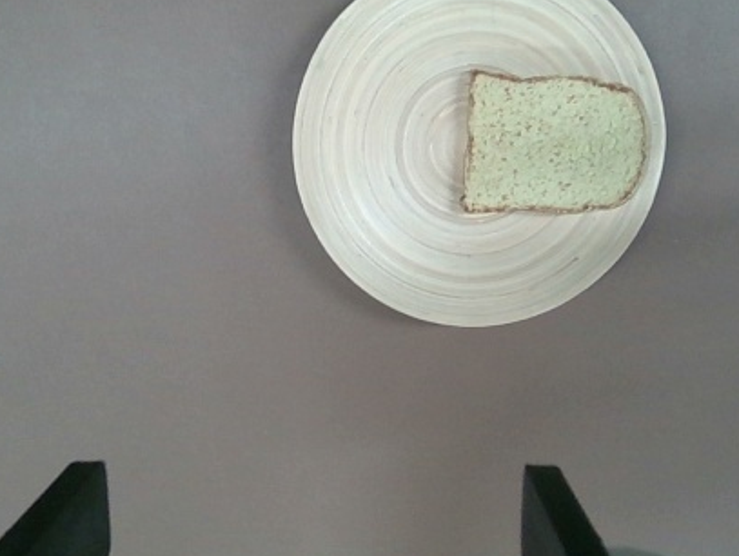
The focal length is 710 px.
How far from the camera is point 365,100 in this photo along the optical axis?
572mm

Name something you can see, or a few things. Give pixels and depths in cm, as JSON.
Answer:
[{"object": "toast", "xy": [554, 144], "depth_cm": 56.7}, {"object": "round pale wooden plate", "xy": [380, 160], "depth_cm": 58.9}]

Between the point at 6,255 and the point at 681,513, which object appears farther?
the point at 681,513

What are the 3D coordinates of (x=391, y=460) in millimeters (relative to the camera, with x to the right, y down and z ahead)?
(20, 170, 669)

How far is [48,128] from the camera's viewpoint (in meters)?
0.595

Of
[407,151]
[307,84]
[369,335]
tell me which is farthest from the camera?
[369,335]

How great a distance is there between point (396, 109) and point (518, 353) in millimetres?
247

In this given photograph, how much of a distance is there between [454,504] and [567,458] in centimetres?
11.4

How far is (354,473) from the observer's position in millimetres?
671

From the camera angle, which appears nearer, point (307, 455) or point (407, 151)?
point (407, 151)

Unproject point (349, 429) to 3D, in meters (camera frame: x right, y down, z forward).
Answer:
(-0.019, 0.140, 0.661)

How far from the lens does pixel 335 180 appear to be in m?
0.582

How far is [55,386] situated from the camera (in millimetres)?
647

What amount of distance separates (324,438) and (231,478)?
0.316ft

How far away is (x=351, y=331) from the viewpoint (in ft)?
2.107

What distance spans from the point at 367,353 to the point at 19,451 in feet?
1.118

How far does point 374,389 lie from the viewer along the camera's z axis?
0.654 metres

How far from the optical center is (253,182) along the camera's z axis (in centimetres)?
61.1
